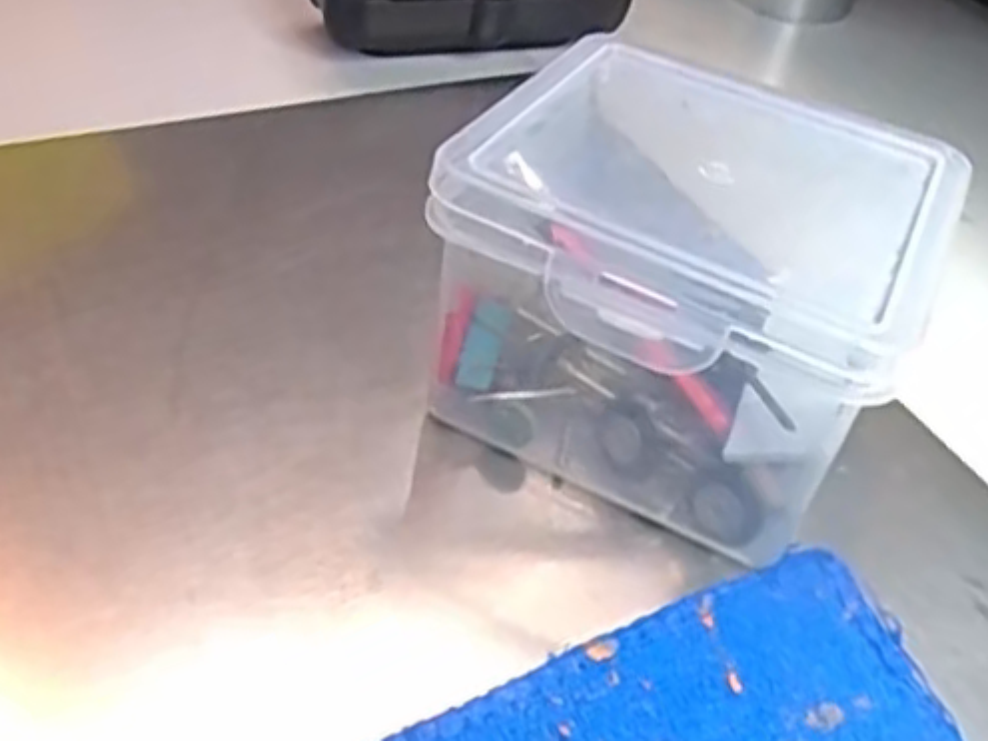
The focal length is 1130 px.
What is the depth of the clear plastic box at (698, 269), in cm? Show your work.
Edges: (429, 171), (926, 331)
Real size ≈ 11.0 cm
Size in pixels = sqrt((926 - 429)^2 + (331 - 171)^2) = 522 px
Distance = focal length * real size / size in pixels = 1130 * 11.0 / 522 = 23.8 cm
